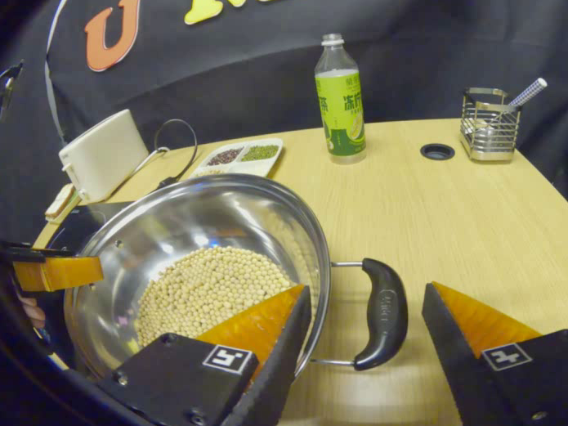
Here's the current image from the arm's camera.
**Question:** Can you tell me which is farther away, the spot at (410, 271) or the spot at (136, 213)?
**Answer:** The spot at (136, 213).

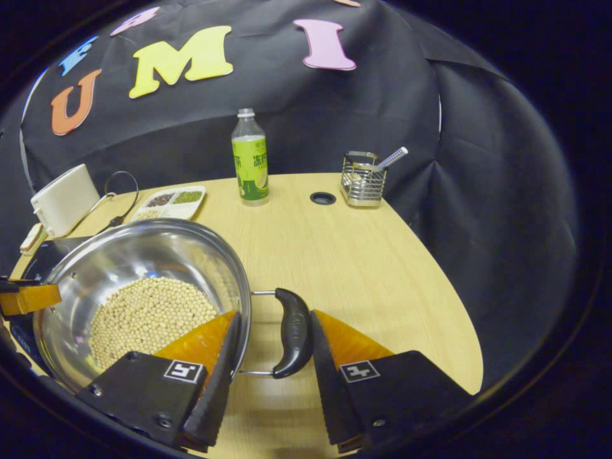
**Question:** Can you tell me which is farther away, the spot at (218, 215) or the spot at (390, 100)?
**Answer:** The spot at (390, 100).

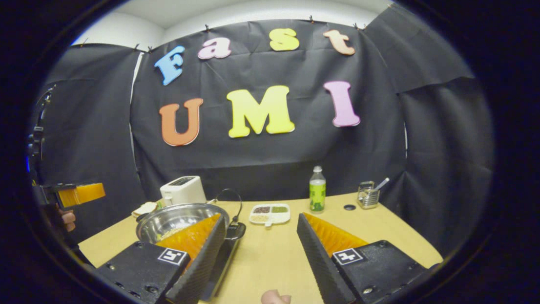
**Question:** Can you tell me which is farther away, the spot at (287, 225) or the spot at (319, 256)?
**Answer:** The spot at (287, 225).

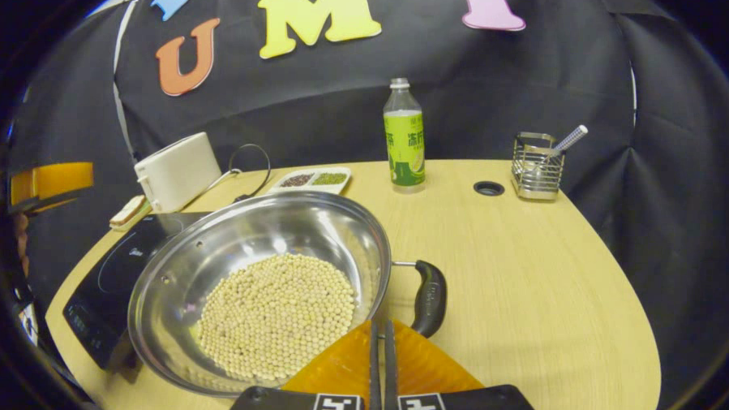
**Question:** Can you tell me which is farther away, the spot at (347, 51) or the spot at (309, 120)?
**Answer:** The spot at (309, 120).

